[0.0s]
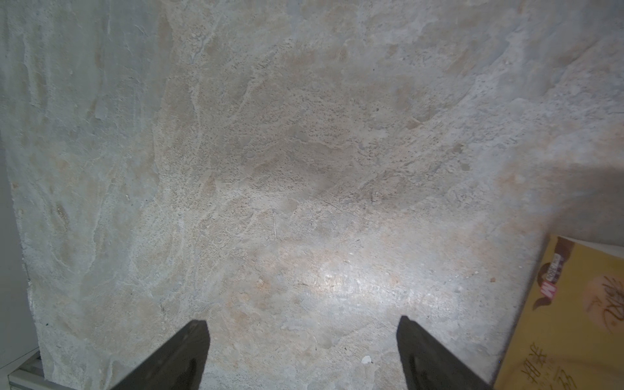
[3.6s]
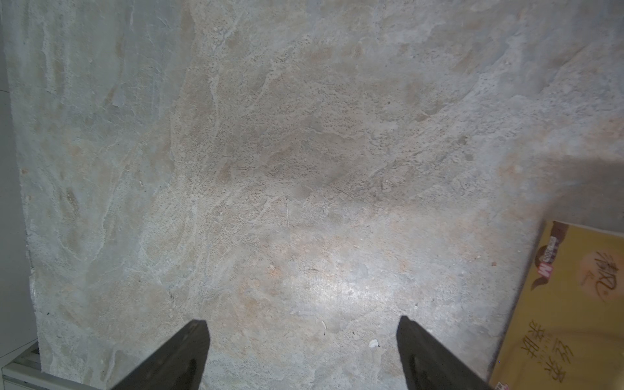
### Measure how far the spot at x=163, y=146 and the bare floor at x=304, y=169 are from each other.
about 13.7 cm

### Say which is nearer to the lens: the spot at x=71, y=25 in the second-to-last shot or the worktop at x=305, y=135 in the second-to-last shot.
the worktop at x=305, y=135 in the second-to-last shot

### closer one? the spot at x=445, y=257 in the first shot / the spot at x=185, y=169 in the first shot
the spot at x=445, y=257 in the first shot

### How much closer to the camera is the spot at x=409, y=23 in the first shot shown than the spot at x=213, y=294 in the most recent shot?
7.5 cm

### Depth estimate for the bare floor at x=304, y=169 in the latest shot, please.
about 18.6 cm

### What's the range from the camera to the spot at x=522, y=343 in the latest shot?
about 15.7 cm

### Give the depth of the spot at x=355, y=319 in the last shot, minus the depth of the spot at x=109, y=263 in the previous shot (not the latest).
-3.8 cm

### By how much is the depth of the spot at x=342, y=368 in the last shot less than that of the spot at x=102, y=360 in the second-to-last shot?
5.5 cm

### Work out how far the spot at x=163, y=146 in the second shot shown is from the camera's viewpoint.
about 20.8 cm

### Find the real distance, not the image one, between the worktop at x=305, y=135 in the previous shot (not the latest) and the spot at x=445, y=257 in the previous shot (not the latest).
about 13.6 cm

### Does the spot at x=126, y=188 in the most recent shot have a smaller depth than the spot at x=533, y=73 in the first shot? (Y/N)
N

